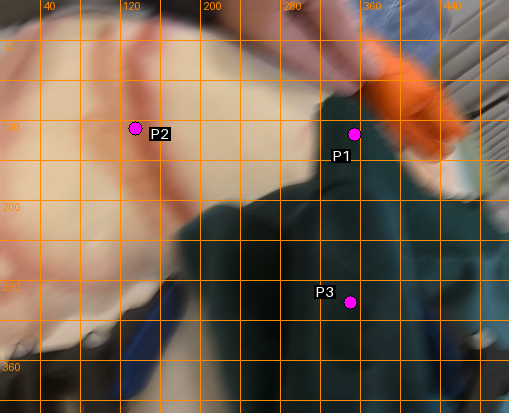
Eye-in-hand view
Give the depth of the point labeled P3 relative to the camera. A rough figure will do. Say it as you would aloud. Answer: seven centimetres
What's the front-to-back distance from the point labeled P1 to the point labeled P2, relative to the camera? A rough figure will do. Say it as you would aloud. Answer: two centimetres
